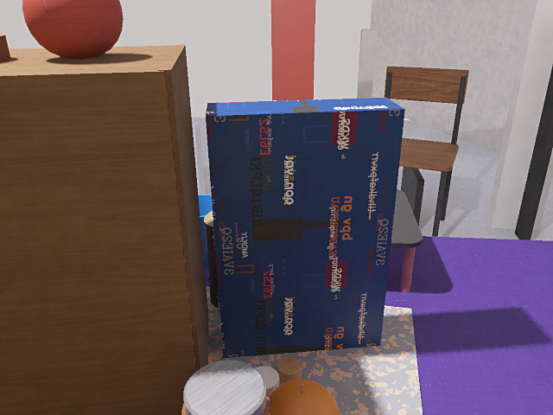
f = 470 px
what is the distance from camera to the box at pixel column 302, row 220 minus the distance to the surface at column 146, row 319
By about 9.4cm.
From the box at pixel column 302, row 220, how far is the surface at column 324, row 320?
My estimate is 13.4cm.
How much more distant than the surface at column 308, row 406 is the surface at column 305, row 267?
10.3cm more distance.
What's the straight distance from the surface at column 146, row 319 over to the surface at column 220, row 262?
Roughly 12.2cm.
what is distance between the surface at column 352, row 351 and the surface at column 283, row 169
Roughly 25.0cm in a straight line.
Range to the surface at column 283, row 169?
The depth is 46.6cm.
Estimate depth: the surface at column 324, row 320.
That's 54.8cm.
